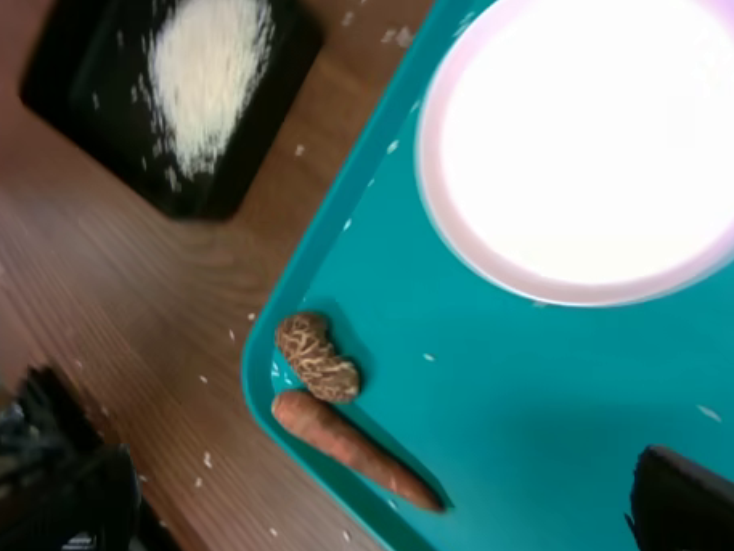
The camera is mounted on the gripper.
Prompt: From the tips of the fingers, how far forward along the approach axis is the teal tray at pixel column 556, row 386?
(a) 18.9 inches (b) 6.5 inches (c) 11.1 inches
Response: b

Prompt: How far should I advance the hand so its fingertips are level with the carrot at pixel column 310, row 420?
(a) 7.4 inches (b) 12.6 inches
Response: a

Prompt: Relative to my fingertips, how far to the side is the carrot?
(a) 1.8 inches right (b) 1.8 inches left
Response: b

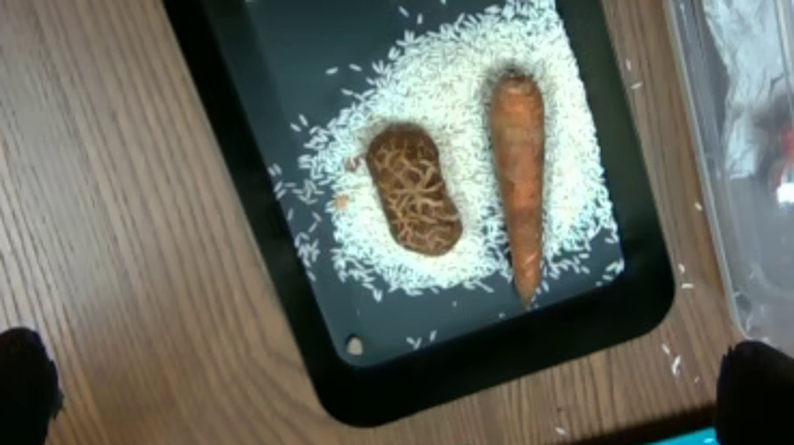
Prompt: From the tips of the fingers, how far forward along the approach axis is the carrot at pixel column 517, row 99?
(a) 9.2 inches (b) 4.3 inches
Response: a

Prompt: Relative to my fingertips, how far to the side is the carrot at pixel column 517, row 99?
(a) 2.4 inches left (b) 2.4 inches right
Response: b

